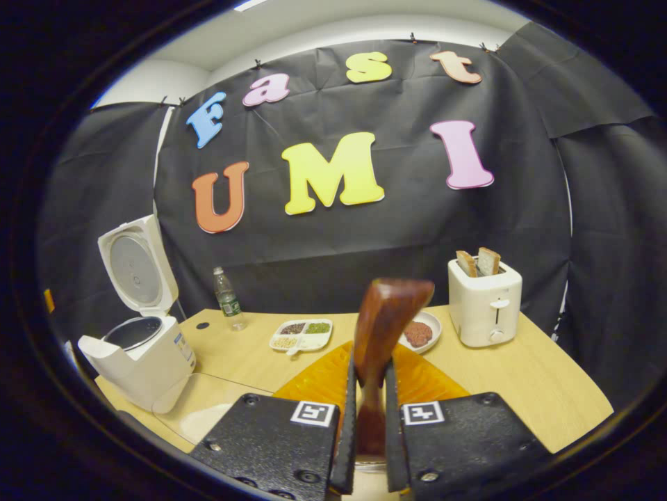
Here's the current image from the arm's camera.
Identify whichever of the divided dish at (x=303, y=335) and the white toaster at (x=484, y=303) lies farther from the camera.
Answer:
the divided dish
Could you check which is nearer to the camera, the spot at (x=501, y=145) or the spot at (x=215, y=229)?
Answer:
the spot at (x=501, y=145)
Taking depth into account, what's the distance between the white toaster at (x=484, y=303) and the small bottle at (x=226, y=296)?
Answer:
68.3 centimetres
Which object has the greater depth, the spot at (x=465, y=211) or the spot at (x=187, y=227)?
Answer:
the spot at (x=187, y=227)
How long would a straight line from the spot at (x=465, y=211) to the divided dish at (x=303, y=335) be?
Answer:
67.3 centimetres
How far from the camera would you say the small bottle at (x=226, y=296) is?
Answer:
62.4 centimetres
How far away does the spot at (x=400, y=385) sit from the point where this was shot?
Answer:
8.2 centimetres
